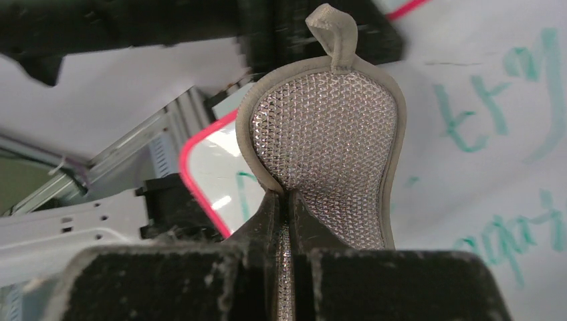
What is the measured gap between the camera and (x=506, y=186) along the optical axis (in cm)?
21.5

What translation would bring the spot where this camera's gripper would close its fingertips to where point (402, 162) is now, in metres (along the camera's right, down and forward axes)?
(0.086, -0.016, 0.062)

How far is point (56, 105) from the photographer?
490 mm

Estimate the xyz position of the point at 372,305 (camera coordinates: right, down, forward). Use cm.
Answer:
(0.9, 1.5, 3.0)

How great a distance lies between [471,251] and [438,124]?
0.112m

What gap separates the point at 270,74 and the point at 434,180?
15.8cm

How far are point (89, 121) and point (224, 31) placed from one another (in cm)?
53.0

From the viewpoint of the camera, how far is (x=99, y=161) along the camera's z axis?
590 millimetres

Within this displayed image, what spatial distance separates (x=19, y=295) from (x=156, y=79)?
0.482 metres

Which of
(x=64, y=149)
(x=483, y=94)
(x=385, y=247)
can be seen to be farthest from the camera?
(x=64, y=149)

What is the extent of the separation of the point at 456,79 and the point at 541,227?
0.144 m

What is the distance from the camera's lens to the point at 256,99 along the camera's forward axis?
0.121 metres

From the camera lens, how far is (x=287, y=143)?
128 millimetres

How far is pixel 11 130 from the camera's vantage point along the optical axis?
490 mm

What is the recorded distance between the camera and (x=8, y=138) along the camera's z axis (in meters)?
0.488

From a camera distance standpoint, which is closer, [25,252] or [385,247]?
[385,247]

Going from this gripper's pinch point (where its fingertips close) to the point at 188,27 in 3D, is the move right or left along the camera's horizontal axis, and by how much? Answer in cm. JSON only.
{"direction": "left", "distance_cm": 4.4}

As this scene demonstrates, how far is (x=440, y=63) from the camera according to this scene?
19.0 cm

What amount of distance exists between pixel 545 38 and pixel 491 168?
0.296 ft

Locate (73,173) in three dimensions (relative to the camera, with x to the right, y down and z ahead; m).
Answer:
(-0.417, 0.025, 0.560)

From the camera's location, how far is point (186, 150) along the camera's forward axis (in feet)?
0.674

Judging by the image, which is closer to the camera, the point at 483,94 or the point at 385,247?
the point at 385,247

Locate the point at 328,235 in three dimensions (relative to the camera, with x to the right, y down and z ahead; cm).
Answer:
(1.3, 2.3, 8.7)

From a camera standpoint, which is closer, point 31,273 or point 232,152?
point 232,152

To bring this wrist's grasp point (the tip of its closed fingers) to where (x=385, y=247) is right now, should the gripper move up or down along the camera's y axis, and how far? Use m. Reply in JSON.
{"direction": "down", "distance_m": 0.028}

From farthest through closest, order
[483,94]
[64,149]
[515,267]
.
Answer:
[64,149] → [515,267] → [483,94]

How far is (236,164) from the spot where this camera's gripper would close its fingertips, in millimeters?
72
